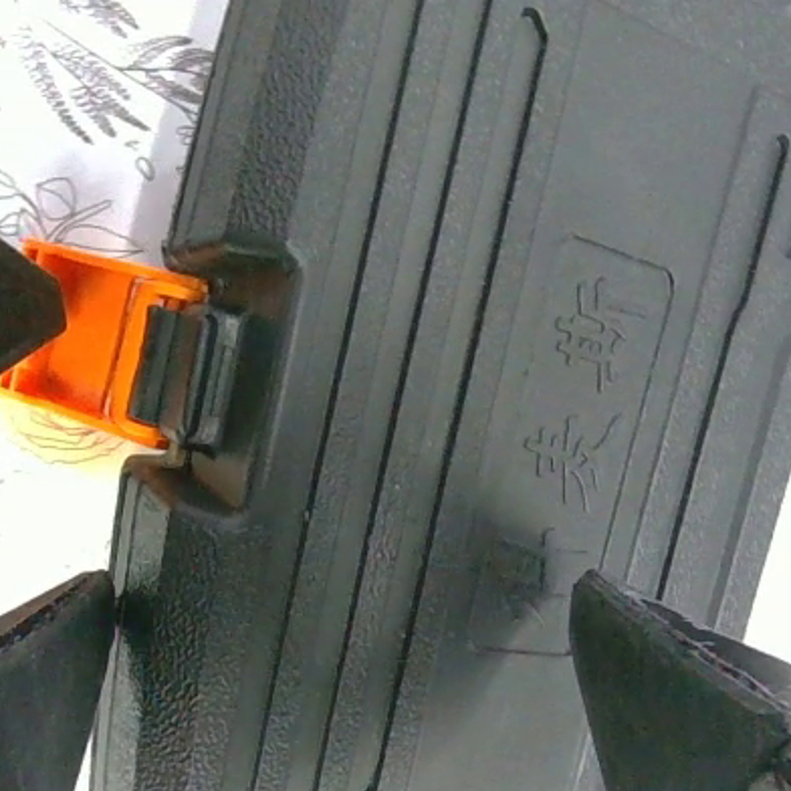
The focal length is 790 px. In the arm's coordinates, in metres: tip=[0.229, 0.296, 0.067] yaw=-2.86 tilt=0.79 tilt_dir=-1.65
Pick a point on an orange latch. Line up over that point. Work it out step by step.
Orange latch: pixel (79, 378)
Spot straight below the gripper: (340, 591)
Error right in the image ≈ -0.044 m
Error up in the image ≈ 0.041 m
Image right, in the arm's axes = (cos(yaw), sin(yaw)) = (cos(-2.86), sin(-2.86)) = (-0.961, -0.278)
Image up, in the arm's axes = (-sin(yaw), cos(yaw)) = (0.278, -0.961)
Move = error right × image right + error up × image up = -0.044 × (-0.961, -0.278) + 0.041 × (0.278, -0.961) = (0.054, -0.027) m
Target = tip + move = (0.229, 0.296) + (0.054, -0.027) = (0.283, 0.269) m
Distance to move = √(0.054² + (-0.027)²) = 0.060 m
Already lined up (within 0.02 m)? 0.060 ≥ 0.02, so no
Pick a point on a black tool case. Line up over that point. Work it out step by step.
Black tool case: pixel (523, 251)
Spot straight below the gripper: (340, 591)
Error right in the image ≈ 0.027 m
Error up in the image ≈ 0.061 m
Image right, in the arm's axes = (cos(yaw), sin(yaw)) = (cos(-2.86), sin(-2.86)) = (-0.961, -0.278)
Image up, in the arm's axes = (-sin(yaw), cos(yaw)) = (0.278, -0.961)
Move = error right × image right + error up × image up = 0.027 × (-0.961, -0.278) + 0.061 × (0.278, -0.961) = (-0.009, -0.066) m
Target = tip + move = (0.229, 0.296) + (-0.009, -0.066) = (0.220, 0.230) m
Distance to move = √((-0.009)² + (-0.066)²) = 0.067 m
Already lined up (within 0.02 m)? 0.067 ≥ 0.02, so no
